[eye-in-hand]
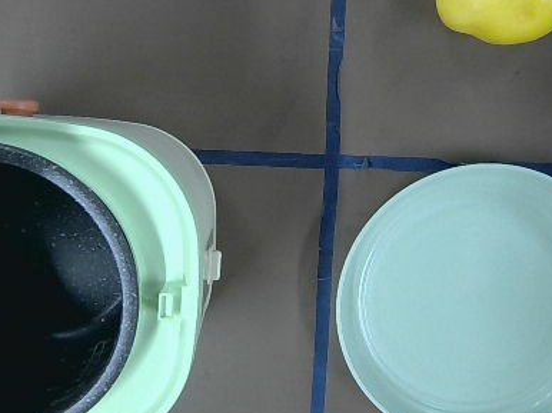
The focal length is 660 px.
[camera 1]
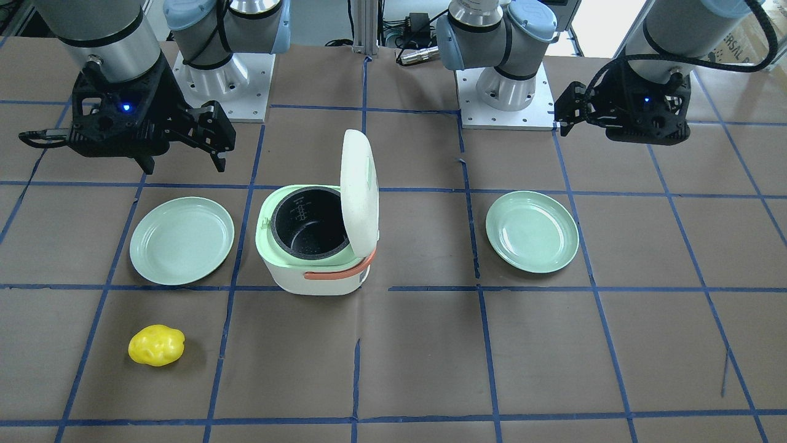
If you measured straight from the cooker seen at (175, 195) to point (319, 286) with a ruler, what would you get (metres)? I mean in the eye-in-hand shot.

0.201 m

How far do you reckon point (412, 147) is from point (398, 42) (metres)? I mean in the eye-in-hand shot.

0.073 m

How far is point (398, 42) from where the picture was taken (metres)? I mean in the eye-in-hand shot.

0.452 m

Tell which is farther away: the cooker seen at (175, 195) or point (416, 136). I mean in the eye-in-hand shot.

point (416, 136)

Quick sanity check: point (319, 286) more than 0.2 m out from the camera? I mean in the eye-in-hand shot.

yep

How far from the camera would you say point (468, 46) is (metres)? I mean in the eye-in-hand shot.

0.452 m

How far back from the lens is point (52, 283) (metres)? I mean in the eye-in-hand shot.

0.420 m

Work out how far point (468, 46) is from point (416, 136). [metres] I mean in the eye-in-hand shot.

0.070 m

